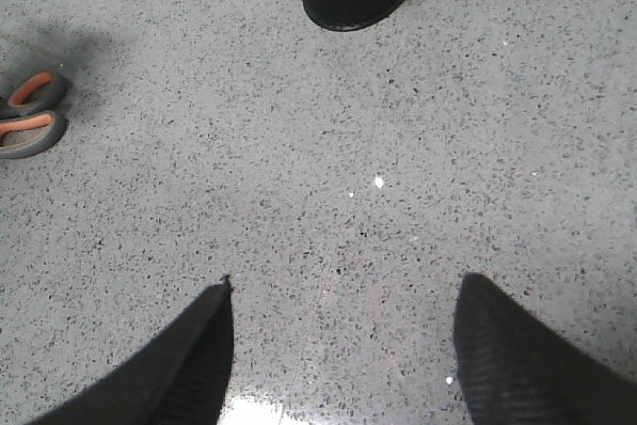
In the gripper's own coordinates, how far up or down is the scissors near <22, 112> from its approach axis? Down: 2.9 cm.
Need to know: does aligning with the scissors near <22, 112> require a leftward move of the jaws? Yes.
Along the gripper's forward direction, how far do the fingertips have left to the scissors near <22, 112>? About 31.5 cm.
